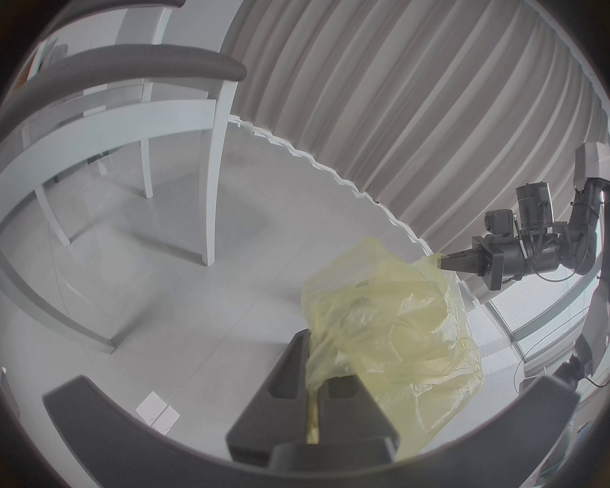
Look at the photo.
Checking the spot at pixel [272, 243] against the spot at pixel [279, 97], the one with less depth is the spot at pixel [272, 243].
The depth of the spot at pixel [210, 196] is 27.7 centimeters.
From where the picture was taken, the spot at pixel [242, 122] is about 129.6 centimeters away.
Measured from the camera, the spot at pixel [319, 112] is 102.6 centimeters away.
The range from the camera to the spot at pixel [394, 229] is 111.7 centimeters.
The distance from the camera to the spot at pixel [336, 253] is 68.5 centimeters.
